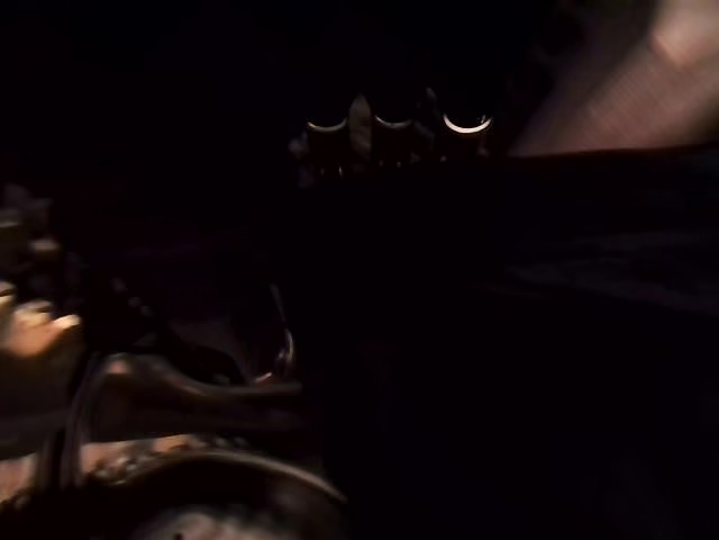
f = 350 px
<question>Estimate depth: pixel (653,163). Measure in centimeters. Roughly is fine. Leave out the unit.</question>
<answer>7</answer>
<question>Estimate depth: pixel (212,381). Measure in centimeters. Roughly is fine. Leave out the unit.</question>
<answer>7</answer>
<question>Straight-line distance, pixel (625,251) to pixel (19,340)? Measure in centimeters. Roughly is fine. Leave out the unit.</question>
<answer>12</answer>
